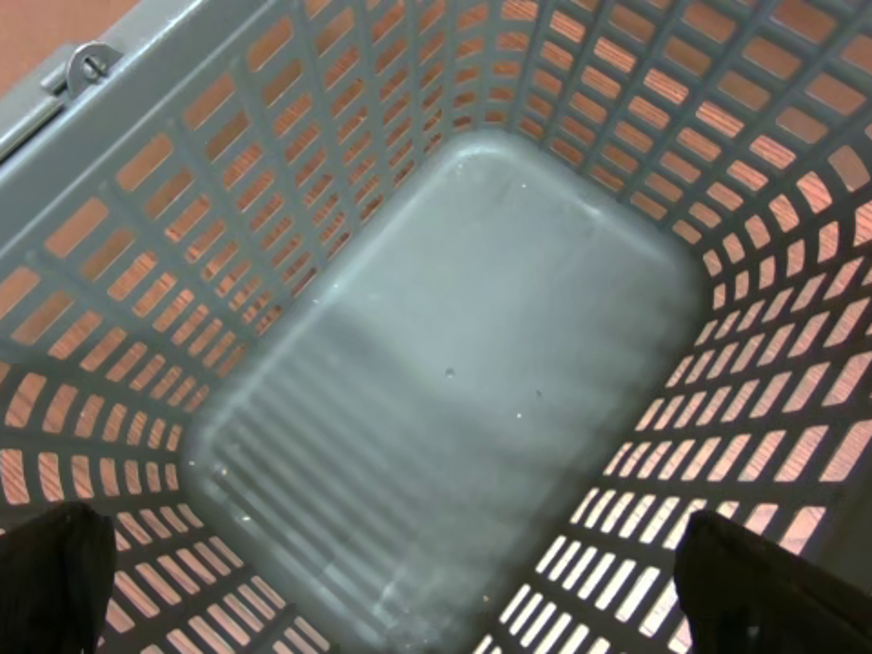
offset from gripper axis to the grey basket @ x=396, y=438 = right by 0.7 centimeters / down by 15.0 centimeters
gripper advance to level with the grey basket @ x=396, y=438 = 22.7 centimeters
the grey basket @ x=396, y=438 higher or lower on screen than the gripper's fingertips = higher
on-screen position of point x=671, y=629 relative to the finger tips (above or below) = below
